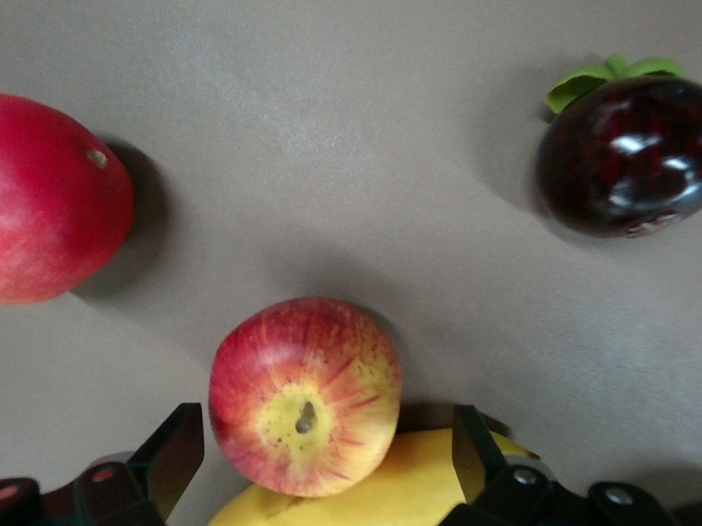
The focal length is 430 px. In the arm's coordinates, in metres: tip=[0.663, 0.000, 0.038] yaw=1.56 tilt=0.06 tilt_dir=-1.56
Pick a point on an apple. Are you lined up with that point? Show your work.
Apple: pixel (304, 396)
Where the gripper would land: (327, 428)
Error right in the image ≈ -0.005 m
Error up in the image ≈ 0.022 m
Image right, in the arm's axes = (cos(yaw), sin(yaw)) = (cos(1.56), sin(1.56)) = (0.011, 1.000)
Image up, in the arm's axes = (-sin(yaw), cos(yaw)) = (-1.000, 0.011)
Move = error right × image right + error up × image up = -0.005 × (0.011, 1.000) + 0.022 × (-1.000, 0.011) = (-0.022, -0.005) m
Target = tip + move = (0.663, 0.000) + (-0.022, -0.005) = (0.641, -0.005) m
Length of the move = √((-0.022)² + (-0.005)²) = 0.023 m
Lined up (within 0.02 m)? 0.023 ≥ 0.02, so no
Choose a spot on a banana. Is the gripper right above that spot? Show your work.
Banana: pixel (395, 493)
Where the gripper would land: (327, 428)
Error right in the image ≈ 0.025 m
Error up in the image ≈ -0.031 m
Image right, in the arm's axes = (cos(yaw), sin(yaw)) = (cos(1.56), sin(1.56)) = (0.011, 1.000)
Image up, in the arm's axes = (-sin(yaw), cos(yaw)) = (-1.000, 0.011)
Move = error right × image right + error up × image up = 0.025 × (0.011, 1.000) + (-0.031) × (-1.000, 0.011) = (0.031, 0.025) m
Target = tip + move = (0.663, 0.000) + (0.031, 0.025) = (0.694, 0.025) m
Length of the move = √(0.031² + 0.025²) = 0.040 m
Lined up (within 0.02 m)? 0.040 ≥ 0.02, so no
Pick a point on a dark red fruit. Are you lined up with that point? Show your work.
Dark red fruit: pixel (623, 153)
Where the gripper would land: (327, 428)
Error right in the image ≈ 0.102 m
Error up in the image ≈ 0.100 m
Image right, in the arm's axes = (cos(yaw), sin(yaw)) = (cos(1.56), sin(1.56)) = (0.011, 1.000)
Image up, in the arm's axes = (-sin(yaw), cos(yaw)) = (-1.000, 0.011)
Move = error right × image right + error up × image up = 0.102 × (0.011, 1.000) + 0.100 × (-1.000, 0.011) = (-0.099, 0.103) m
Target = tip + move = (0.663, 0.000) + (-0.099, 0.103) = (0.564, 0.103) m
Length of the move = √((-0.099)² + 0.103²) = 0.143 m
Lined up (within 0.02 m)? 0.143 ≥ 0.02, so no
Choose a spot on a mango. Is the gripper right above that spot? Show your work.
Mango: pixel (55, 197)
Where the gripper would land: (327, 428)
Error right in the image ≈ -0.092 m
Error up in the image ≈ 0.090 m
Image right, in the arm's axes = (cos(yaw), sin(yaw)) = (cos(1.56), sin(1.56)) = (0.011, 1.000)
Image up, in the arm's axes = (-sin(yaw), cos(yaw)) = (-1.000, 0.011)
Move = error right × image right + error up × image up = -0.092 × (0.011, 1.000) + 0.090 × (-1.000, 0.011) = (-0.091, -0.091) m
Target = tip + move = (0.663, 0.000) + (-0.091, -0.091) = (0.572, -0.091) m
Length of the move = √((-0.091)² + (-0.091)²) = 0.129 m
Lined up (within 0.02 m)? 0.129 ≥ 0.02, so no
